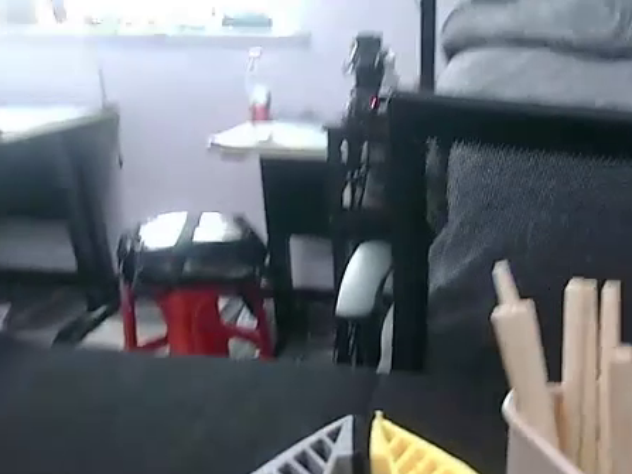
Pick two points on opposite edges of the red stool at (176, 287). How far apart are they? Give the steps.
Real size ≈ 33.1 cm
Edge pixels: (121, 291), (261, 283)
Size in pixels = √((261 - 121)² + (291 - 283)²) = 140 px
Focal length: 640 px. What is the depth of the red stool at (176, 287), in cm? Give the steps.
Distance = focal length × real size / size in pixels = 640 × 33.1 / 140 = 151.3 cm
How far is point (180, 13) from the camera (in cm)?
210.2
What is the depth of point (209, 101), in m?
2.196
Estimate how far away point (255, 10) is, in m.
2.092
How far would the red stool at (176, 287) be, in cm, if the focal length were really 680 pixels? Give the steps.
Distance = focal length × real size / size in pixels = 680 × 33.1 / 140 = 160.8 cm
